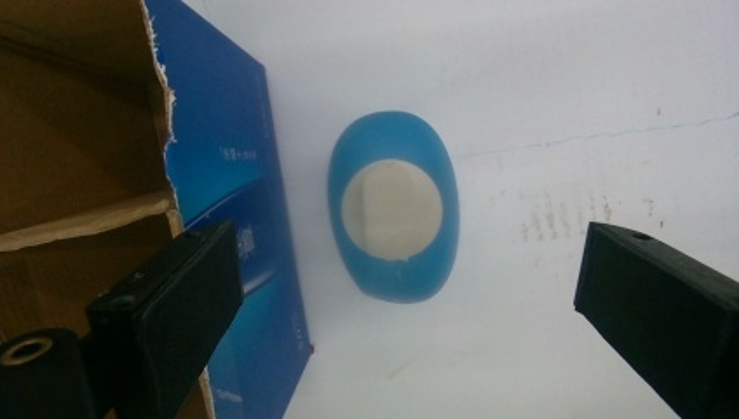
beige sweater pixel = Not visible.
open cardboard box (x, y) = (220, 166)
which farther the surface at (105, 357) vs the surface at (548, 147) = The surface at (548, 147).
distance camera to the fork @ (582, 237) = Can't see any fork.
